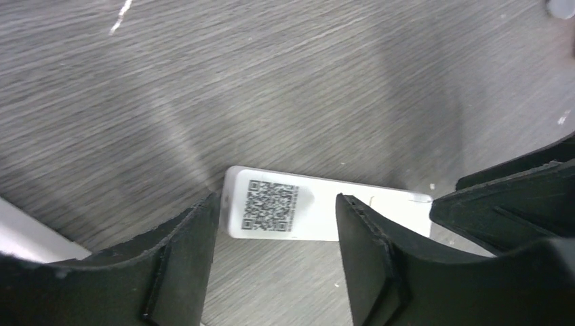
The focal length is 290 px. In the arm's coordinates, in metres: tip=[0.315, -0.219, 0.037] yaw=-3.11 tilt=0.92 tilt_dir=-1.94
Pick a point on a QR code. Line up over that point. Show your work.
QR code: pixel (272, 197)
Spot straight below the gripper: (276, 198)
Offset right in the picture ≈ -0.002 m
Offset up in the picture ≈ 0.000 m
Picture right, in the arm's axes = (cos(yaw), sin(yaw)) = (cos(-3.11), sin(-3.11)) = (-1.000, -0.032)
Picture up, in the arm's axes = (-sin(yaw), cos(yaw)) = (0.032, -1.000)
Move = offset right × picture right + offset up × picture up = -0.002 × (-1.000, -0.032) + 0.000 × (0.032, -1.000) = (0.002, 0.000) m
Goal = tip + move = (0.315, -0.219) + (0.002, 0.000) = (0.317, -0.219) m
Distance to move = √(0.002² + 0.000²) = 0.002 m
Lined up already (within 0.02 m)? 0.002 < 0.02, so yes
